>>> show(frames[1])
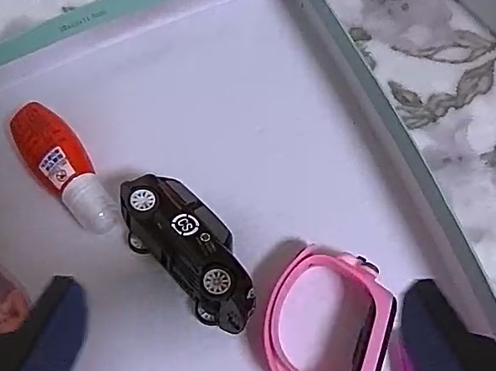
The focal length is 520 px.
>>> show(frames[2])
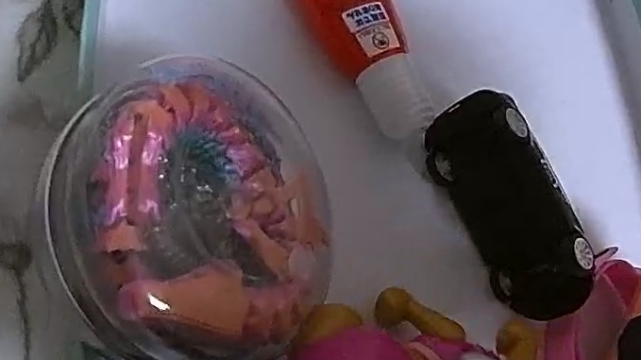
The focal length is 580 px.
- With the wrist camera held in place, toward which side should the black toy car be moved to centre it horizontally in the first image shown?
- right
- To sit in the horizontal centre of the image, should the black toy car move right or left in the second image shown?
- left
